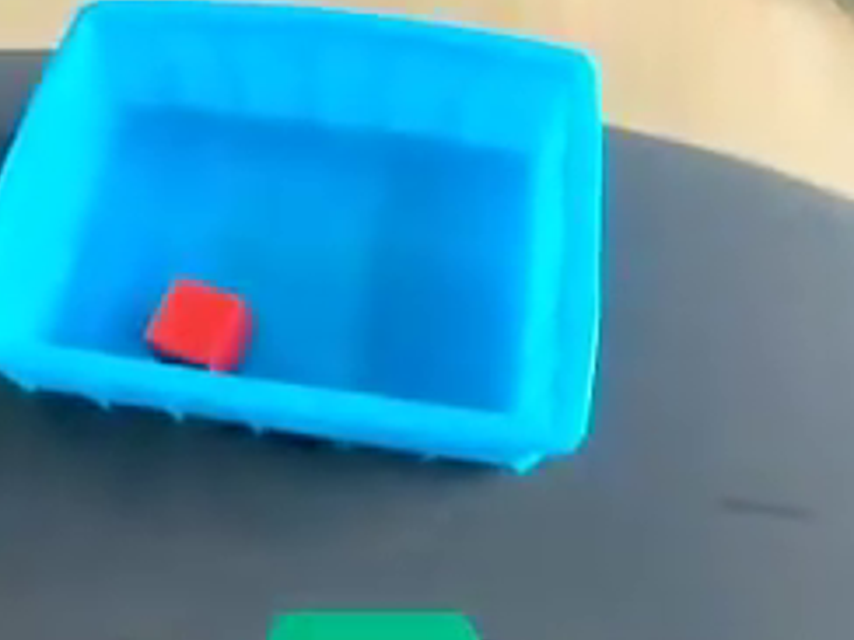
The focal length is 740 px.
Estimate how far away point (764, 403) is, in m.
0.31
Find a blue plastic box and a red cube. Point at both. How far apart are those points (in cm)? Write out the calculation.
Blue plastic box: at (383, 176), depth ≈ 33.2 cm
Red cube: at (204, 323), depth ≈ 27.7 cm
Gap in the image plane ≈ 10.0 cm
Depth gap = 33.2 - 27.7 = 5.5 cm
Distance = sqrt(gap in the image plane^2 + depth gap^2) = sqrt(10.0^2 + 5.5^2) = 11.4 cm
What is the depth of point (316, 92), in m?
0.31
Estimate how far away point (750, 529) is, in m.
0.30
